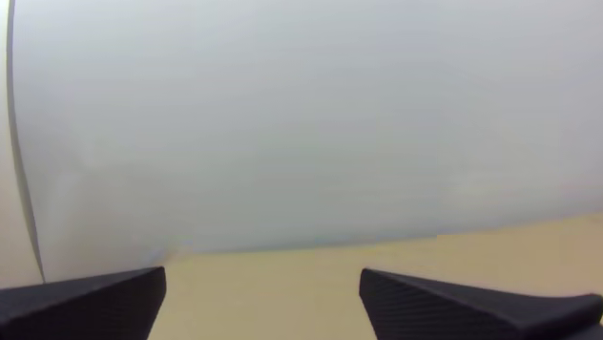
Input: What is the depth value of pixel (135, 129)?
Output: Around 0.542 m.
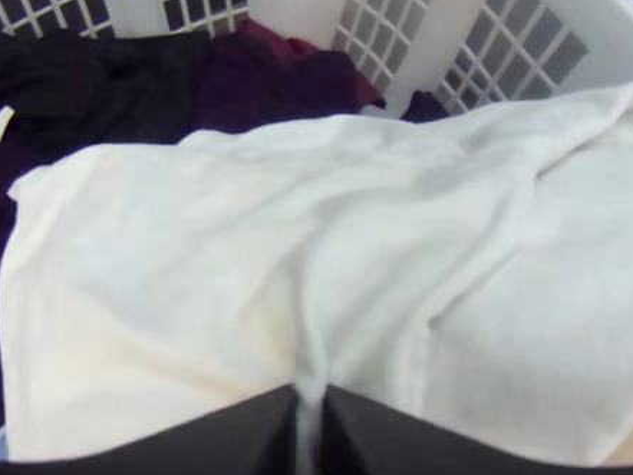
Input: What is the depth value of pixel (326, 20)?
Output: Around 0.432 m.
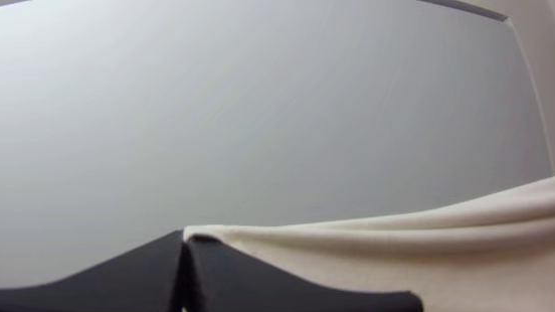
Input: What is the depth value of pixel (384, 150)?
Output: Around 0.800 m.
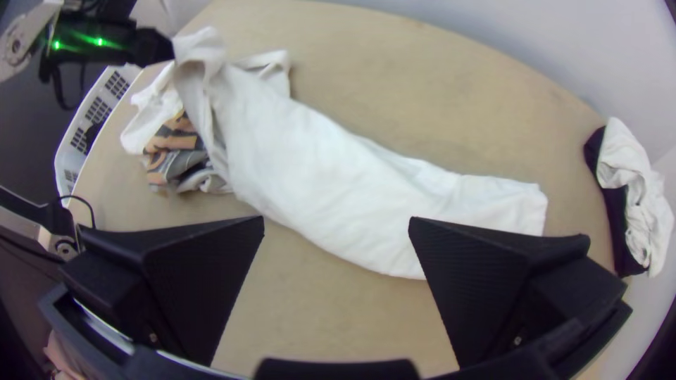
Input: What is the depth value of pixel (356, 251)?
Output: Around 0.217 m.
